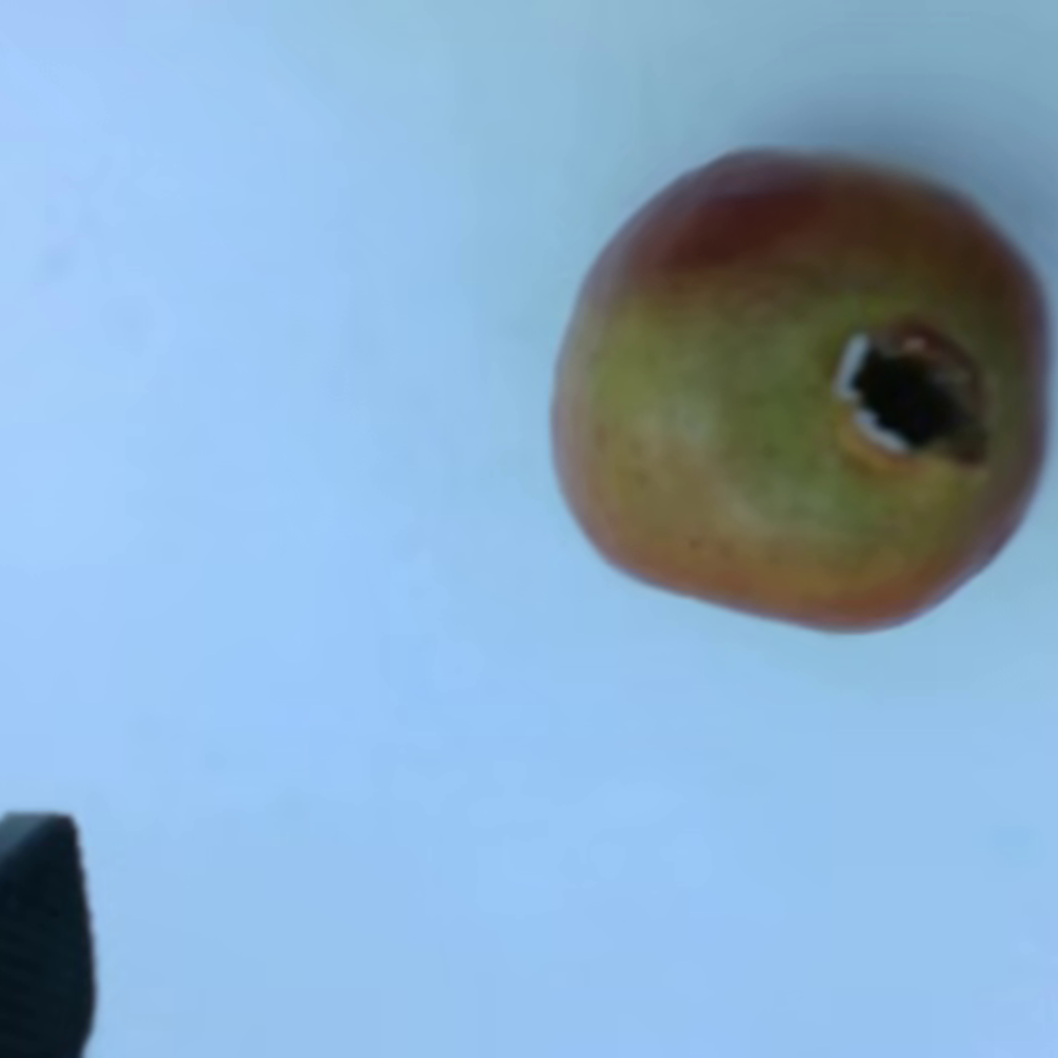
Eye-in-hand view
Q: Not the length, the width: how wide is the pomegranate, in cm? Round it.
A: 7
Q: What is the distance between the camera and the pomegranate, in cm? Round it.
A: 18
